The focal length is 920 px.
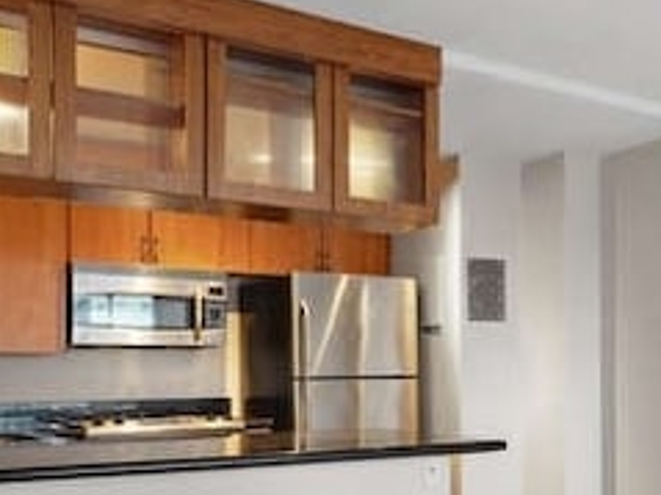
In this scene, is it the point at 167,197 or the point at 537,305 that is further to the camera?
the point at 537,305

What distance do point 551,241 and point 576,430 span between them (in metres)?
1.05

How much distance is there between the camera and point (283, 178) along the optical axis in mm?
3362

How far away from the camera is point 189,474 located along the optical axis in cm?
303

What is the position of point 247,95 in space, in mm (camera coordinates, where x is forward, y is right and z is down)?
(3377, -258, -509)

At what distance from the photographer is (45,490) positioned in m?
2.88

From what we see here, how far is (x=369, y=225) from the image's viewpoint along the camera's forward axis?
11.9 ft

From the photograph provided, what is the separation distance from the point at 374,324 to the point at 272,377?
60 cm

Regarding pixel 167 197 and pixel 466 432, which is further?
pixel 466 432

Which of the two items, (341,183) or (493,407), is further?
(493,407)

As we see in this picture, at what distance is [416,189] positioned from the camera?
358 cm

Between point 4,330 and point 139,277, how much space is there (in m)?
0.67

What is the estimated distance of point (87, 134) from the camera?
3104 mm

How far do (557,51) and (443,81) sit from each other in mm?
468

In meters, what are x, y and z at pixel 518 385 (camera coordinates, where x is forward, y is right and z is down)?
(5.09, 1.06, 0.78)

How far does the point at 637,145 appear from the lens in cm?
471

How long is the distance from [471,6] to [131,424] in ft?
9.18

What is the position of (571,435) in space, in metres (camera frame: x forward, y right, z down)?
(4.80, 1.30, 1.01)

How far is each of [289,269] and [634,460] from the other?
7.11 feet

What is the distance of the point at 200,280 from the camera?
5165 mm

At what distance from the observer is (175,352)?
523 cm
